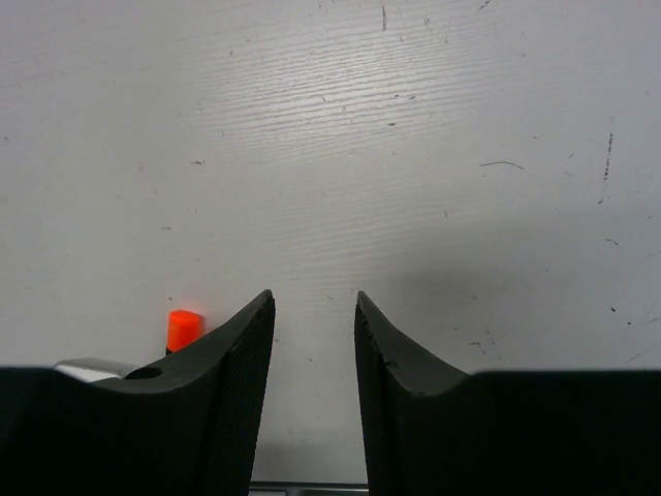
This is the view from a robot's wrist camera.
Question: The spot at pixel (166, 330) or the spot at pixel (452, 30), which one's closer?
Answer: The spot at pixel (452, 30).

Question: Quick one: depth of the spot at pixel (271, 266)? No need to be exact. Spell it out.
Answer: Thirty-three centimetres.

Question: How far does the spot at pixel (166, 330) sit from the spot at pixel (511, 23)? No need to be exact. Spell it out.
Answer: Thirty-five centimetres.

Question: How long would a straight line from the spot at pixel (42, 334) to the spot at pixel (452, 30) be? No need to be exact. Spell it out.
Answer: Forty-four centimetres.

